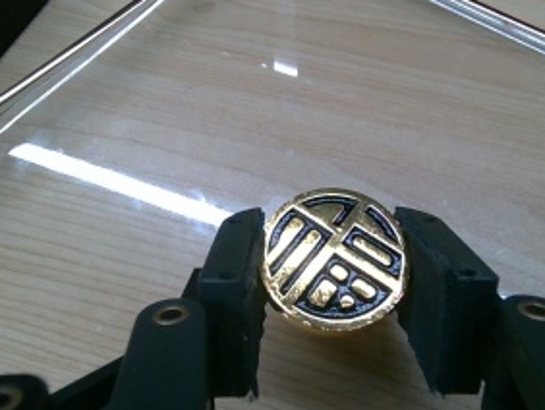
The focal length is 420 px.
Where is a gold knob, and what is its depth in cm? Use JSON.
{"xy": [335, 260], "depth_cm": 8.5}
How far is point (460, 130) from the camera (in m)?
0.14
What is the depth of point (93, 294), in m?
0.13
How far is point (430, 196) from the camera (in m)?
0.13
